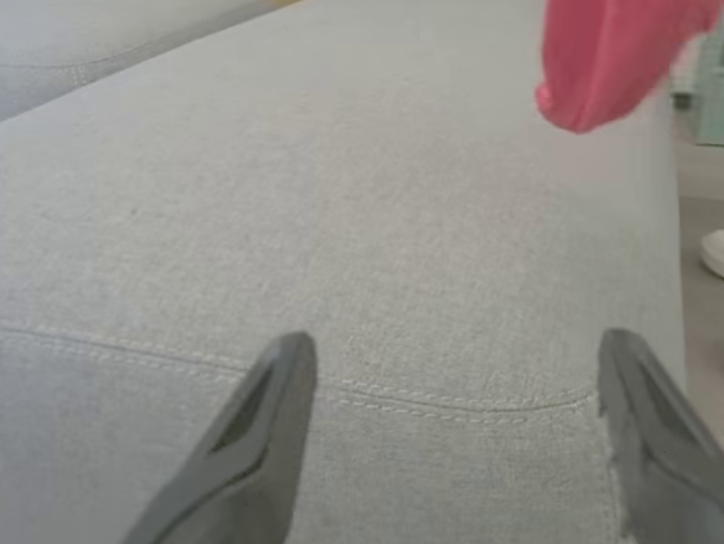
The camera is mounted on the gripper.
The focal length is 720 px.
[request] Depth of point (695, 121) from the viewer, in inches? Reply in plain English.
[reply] Measured from the camera, point (695, 121) is 60.7 inches away.
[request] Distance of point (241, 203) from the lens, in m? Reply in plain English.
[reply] Looking through the camera, point (241, 203) is about 0.422 metres away.
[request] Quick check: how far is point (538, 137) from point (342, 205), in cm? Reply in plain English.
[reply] A string stretched from point (538, 137) to point (342, 205) would measure 17.0 centimetres.
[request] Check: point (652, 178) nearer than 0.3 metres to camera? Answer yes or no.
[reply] No.
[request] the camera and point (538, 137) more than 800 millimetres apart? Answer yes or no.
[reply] No.
